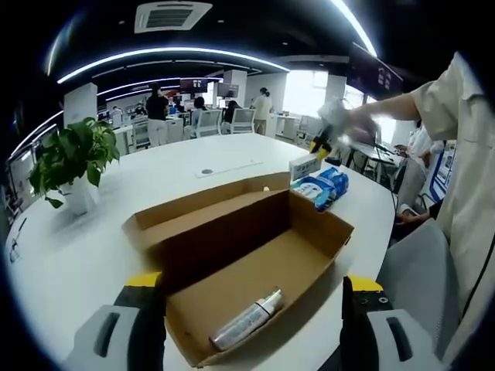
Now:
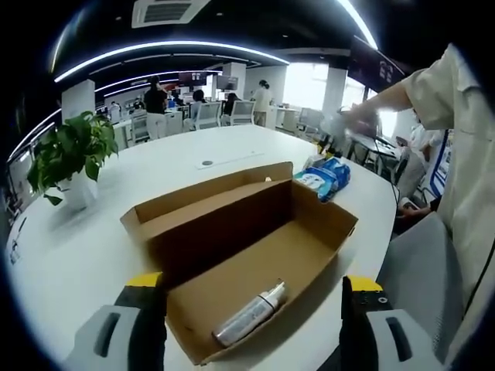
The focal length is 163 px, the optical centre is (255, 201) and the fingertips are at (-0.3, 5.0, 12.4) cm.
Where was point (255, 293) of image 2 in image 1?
[253, 300]
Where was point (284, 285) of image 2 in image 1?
[280, 292]
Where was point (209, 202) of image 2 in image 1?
[208, 210]
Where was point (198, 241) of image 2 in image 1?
[197, 249]
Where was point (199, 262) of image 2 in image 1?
[198, 269]
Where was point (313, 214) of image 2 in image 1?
[310, 223]
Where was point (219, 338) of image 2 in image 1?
[216, 342]
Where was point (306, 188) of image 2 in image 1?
[303, 198]
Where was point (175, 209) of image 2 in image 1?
[176, 217]
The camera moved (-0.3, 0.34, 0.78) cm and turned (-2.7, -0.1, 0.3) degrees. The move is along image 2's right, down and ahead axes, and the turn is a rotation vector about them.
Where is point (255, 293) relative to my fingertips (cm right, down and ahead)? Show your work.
Same point in image 1: (253, 300)
Lens distortion: too large to triangulate
Depth ≈ 21.2 cm
Right of the camera ≈ 0.1 cm
Down from the camera ≈ 13.6 cm
From the fingertips = (right, down, depth) - fingertips = (0.1, 13.6, 21.2) - (-0.3, 5.0, 12.4) = (0.4, 8.6, 8.8) cm
Would closing now pinch that exact spot? no
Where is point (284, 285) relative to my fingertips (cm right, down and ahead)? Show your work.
Same point in image 1: (280, 292)
Lens distortion: too large to triangulate
Depth ≈ 20.6 cm
Right of the camera ≈ 4.1 cm
Down from the camera ≈ 11.9 cm
From the fingertips = (right, down, depth) - fingertips = (4.1, 11.9, 20.6) - (-0.3, 5.0, 12.4) = (4.4, 6.9, 8.2) cm
Would closing now pinch that exact spot? no
